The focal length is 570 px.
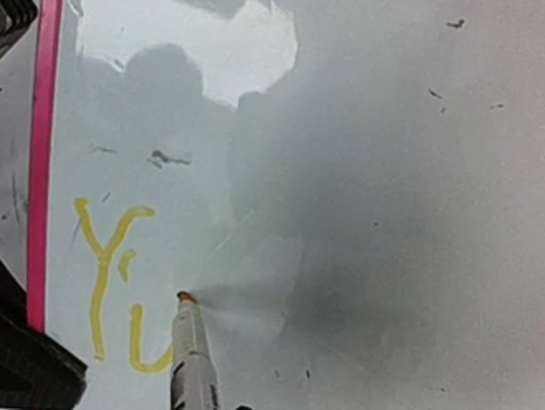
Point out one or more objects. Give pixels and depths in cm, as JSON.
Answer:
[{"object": "whiteboard", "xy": [474, 196], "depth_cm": 14.4}, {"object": "marker", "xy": [196, 395], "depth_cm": 11.2}]

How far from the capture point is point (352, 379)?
17.0 cm

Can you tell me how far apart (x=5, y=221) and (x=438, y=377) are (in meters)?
0.28

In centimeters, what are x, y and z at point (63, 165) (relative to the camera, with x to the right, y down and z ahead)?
(-5.7, -1.1, 14.9)

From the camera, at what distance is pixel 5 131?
0.37 m

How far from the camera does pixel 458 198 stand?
0.473 ft

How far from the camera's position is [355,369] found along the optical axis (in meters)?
0.17

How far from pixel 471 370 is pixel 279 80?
0.11 metres

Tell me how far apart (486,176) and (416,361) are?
60mm

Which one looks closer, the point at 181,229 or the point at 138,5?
the point at 138,5

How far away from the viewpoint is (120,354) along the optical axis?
17.4 centimetres

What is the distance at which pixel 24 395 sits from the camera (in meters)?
0.17

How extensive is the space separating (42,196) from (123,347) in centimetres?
5.5

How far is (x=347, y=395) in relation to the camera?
17.3 cm

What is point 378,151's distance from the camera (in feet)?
0.46

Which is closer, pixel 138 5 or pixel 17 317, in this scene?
pixel 138 5

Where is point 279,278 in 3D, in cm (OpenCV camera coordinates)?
(0.2, 2.0, 15.8)

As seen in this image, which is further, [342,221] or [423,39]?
[342,221]
